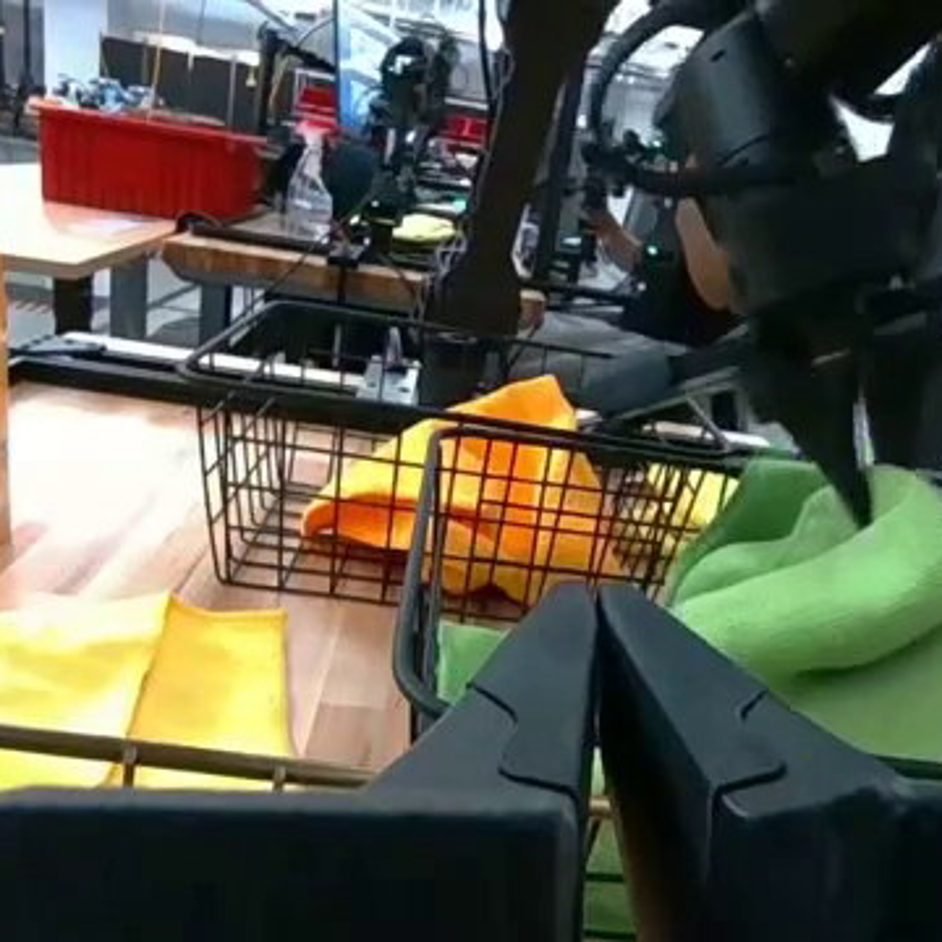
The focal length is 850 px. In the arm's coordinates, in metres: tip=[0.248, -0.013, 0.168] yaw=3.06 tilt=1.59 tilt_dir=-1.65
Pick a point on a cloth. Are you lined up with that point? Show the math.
Cloth: at (147, 668)
Spot straight below the gripper: below the picture
Offset right in the picture ≈ -0.143 m
Offset up in the picture ≈ 0.203 m
Picture right, in the arm's axes = (cos(yaw), sin(yaw)) = (cos(3.06), sin(3.06)) = (-0.997, 0.082)
Picture up, in the arm's axes = (-sin(yaw), cos(yaw)) = (-0.082, -0.997)
Move = offset right · picture right + offset up · picture up = -0.143 · (-0.997, 0.082) + 0.203 · (-0.082, -0.997) = (0.126, -0.214) m
Target = tip + move = (0.248, -0.013) + (0.126, -0.214) = (0.374, -0.227) m
Distance to move = √(0.126² + (-0.214)²) = 0.248 m
Lined up (within 0.02 m)? 0.248 ≥ 0.02, so no
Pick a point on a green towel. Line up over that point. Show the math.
Green towel: at (880, 642)
Spot straight below the gripper: below the picture
Offset right in the picture ≈ 0.116 m
Offset up in the picture ≈ 0.145 m
Picture right, in the arm's axes = (cos(yaw), sin(yaw)) = (cos(3.06), sin(3.06)) = (-0.997, 0.082)
Picture up, in the arm's axes = (-sin(yaw), cos(yaw)) = (-0.082, -0.997)
Move = offset right · picture right + offset up · picture up = 0.116 · (-0.997, 0.082) + 0.145 · (-0.082, -0.997) = (-0.128, -0.135) m
Target = tip + move = (0.248, -0.013) + (-0.128, -0.135) = (0.120, -0.148) m
Distance to move = √((-0.128)² + (-0.135)²) = 0.186 m
Already lined up (within 0.02 m)? 0.186 ≥ 0.02, so no
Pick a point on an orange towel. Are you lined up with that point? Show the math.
Orange towel: at (527, 506)
Spot straight below the gripper: below the picture
Offset right in the picture ≈ 0.008 m
Offset up in the picture ≈ 0.359 m
Picture right, in the arm's axes = (cos(yaw), sin(yaw)) = (cos(3.06), sin(3.06)) = (-0.997, 0.082)
Picture up, in the arm's axes = (-sin(yaw), cos(yaw)) = (-0.082, -0.997)
Move = offset right · picture right + offset up · picture up = 0.008 · (-0.997, 0.082) + 0.359 · (-0.082, -0.997) = (-0.037, -0.357) m
Target = tip + move = (0.248, -0.013) + (-0.037, -0.357) = (0.211, -0.370) m
Distance to move = √((-0.037)² + (-0.357)²) = 0.359 m
Lined up (within 0.02 m)? 0.359 ≥ 0.02, so no
